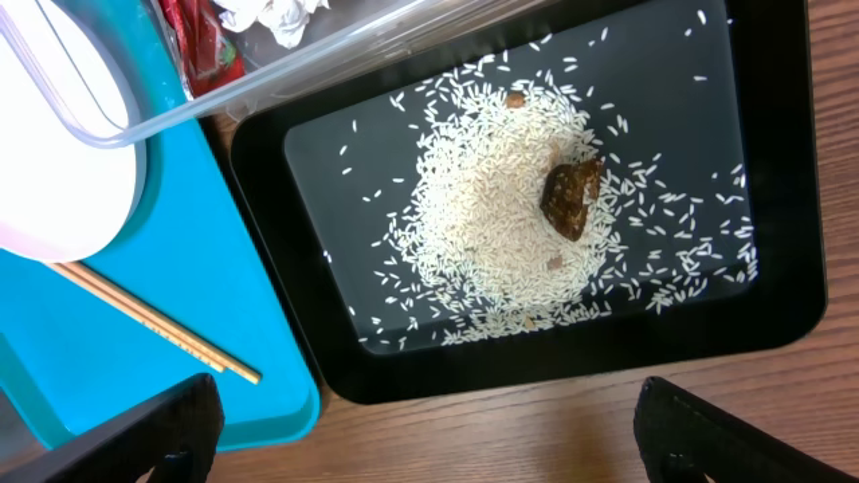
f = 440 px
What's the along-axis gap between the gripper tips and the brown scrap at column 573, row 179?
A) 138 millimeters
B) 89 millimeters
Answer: A)
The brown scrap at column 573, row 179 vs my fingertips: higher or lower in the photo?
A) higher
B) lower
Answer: A)
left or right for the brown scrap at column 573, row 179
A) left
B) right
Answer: B)
